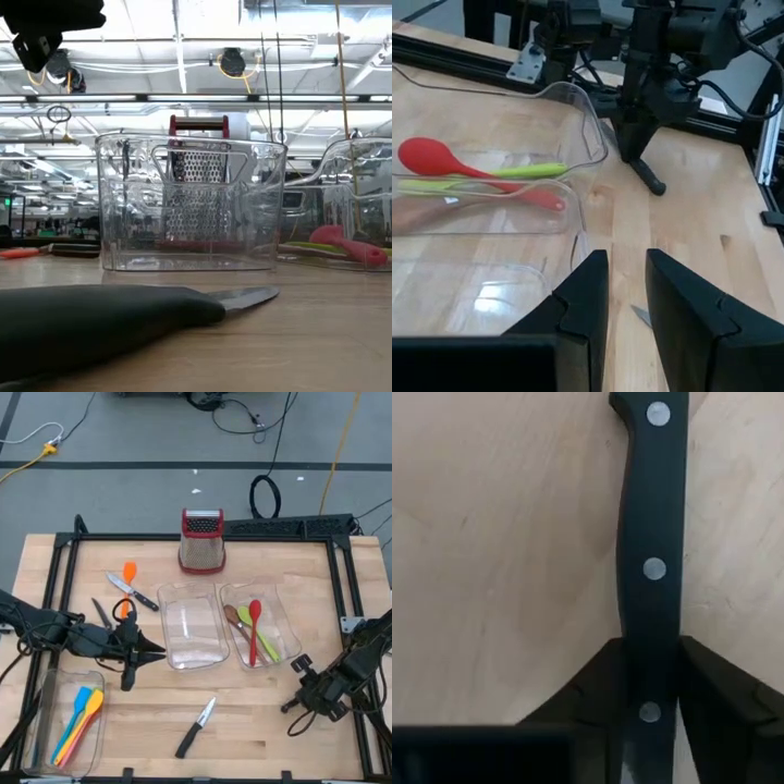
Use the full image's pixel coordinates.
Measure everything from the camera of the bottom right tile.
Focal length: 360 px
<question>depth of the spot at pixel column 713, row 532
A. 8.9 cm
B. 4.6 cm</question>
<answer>A.</answer>
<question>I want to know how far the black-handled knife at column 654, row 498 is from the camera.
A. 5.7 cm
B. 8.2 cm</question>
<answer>B.</answer>
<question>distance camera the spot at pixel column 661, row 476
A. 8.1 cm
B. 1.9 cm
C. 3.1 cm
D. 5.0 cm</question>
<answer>A.</answer>
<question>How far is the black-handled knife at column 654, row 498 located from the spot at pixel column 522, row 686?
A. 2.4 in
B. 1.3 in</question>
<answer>A.</answer>
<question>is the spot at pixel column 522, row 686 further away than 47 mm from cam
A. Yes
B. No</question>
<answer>A.</answer>
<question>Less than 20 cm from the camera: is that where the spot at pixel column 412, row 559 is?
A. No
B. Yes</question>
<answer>B.</answer>
